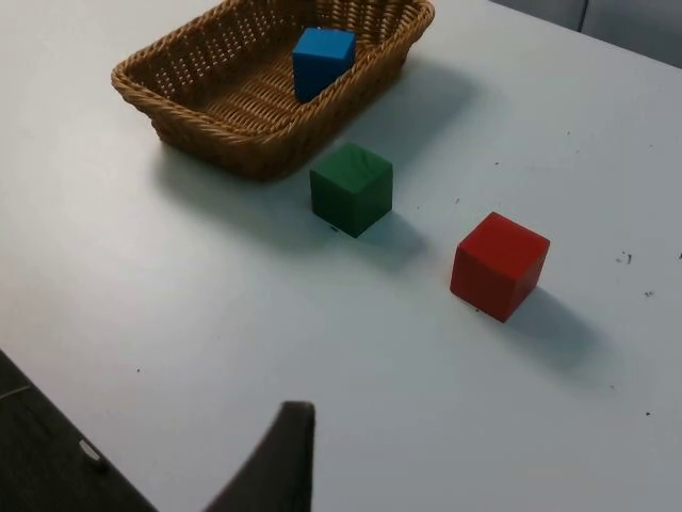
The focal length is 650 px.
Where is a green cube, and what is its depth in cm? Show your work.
Location: (352, 181)
Edge pixels: (331, 224), (372, 153)
Apparent span = sqrt((372 - 331)^2 + (224 - 153)^2) = 82 px
Actual span ≈ 6.8 cm
Distance from the camera = focal length * actual span / apparent span = 650 * 6.8 / 82 = 53.9 cm
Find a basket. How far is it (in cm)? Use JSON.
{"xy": [211, 84], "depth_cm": 67.8}
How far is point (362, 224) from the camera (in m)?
0.541
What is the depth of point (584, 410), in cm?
43.8
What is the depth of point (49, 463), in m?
1.227
